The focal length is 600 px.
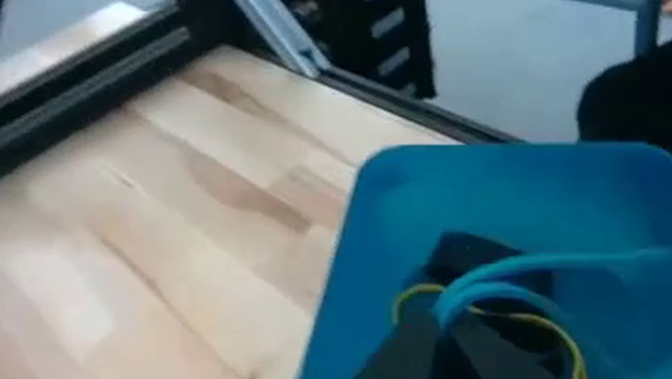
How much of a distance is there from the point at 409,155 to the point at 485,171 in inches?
1.30

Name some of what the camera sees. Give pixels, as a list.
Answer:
- blue band (502, 287)

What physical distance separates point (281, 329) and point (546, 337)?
12.2 cm

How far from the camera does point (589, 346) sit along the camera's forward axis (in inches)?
9.26

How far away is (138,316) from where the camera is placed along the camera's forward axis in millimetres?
310

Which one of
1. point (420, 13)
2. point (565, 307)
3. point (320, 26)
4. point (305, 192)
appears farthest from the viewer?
point (420, 13)

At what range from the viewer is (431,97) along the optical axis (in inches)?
27.68

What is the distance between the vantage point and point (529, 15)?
204.0cm

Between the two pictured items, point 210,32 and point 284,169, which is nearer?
point 284,169

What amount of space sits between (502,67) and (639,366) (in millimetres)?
1730

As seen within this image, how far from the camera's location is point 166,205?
37.3 cm

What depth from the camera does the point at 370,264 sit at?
252 mm

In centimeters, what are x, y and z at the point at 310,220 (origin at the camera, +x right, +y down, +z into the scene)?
(-1.3, 1.7, 33.6)

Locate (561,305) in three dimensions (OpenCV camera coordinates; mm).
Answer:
(99, 51, 253)

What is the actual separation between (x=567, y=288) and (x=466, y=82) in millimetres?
1635

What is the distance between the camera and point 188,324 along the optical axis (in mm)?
300

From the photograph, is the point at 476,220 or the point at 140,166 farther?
the point at 140,166

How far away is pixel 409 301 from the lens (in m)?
0.27
